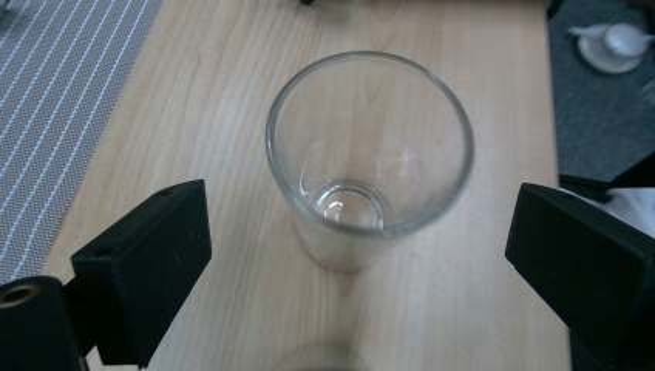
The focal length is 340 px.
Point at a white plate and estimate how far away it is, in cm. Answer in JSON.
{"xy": [597, 56], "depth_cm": 102.4}
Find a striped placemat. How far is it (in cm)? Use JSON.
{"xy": [71, 40], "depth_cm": 25.0}
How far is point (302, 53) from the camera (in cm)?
24.8
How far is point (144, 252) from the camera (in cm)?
6.6
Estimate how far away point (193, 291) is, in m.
0.190
